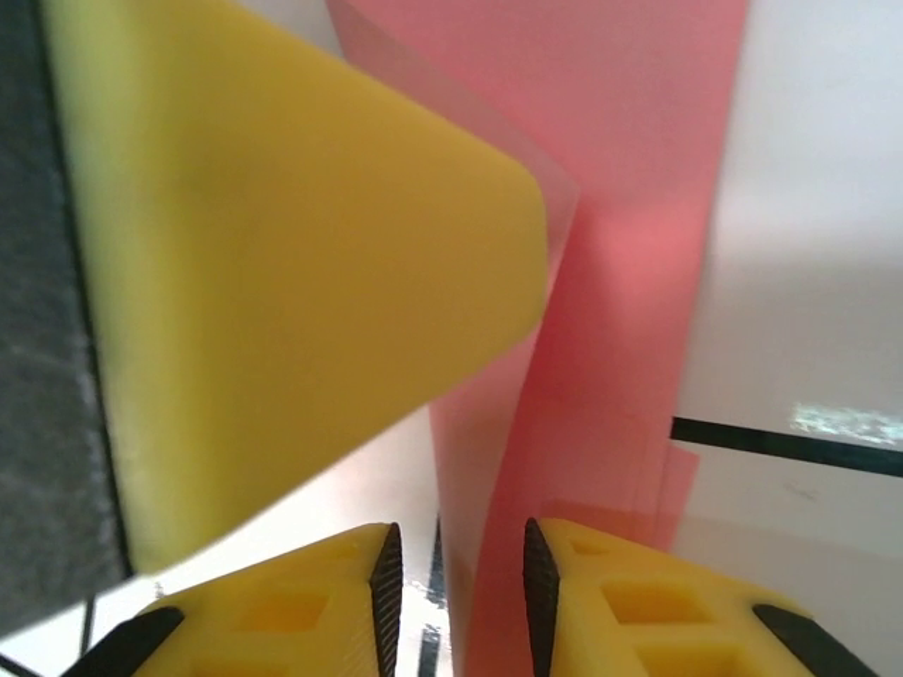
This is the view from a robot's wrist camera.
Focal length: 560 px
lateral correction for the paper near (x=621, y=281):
Right.
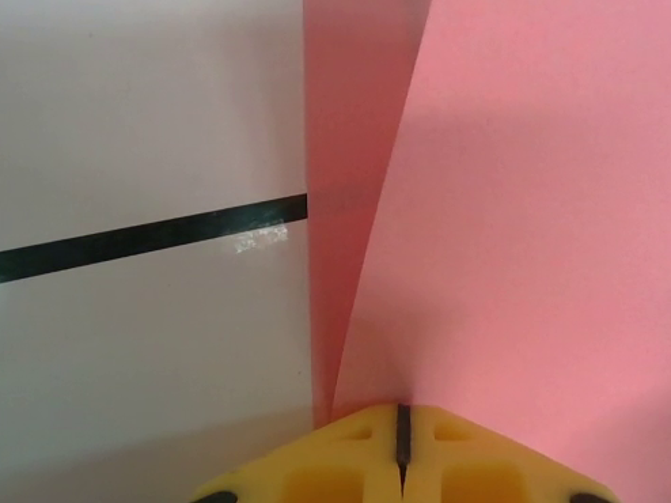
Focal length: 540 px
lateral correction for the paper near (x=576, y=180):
Right.
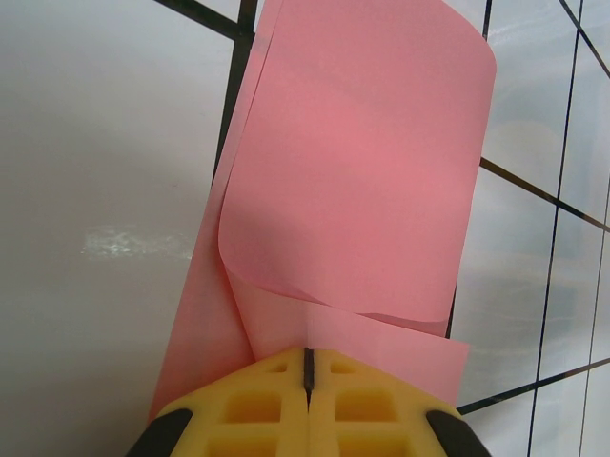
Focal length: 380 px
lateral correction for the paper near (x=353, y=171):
Right.
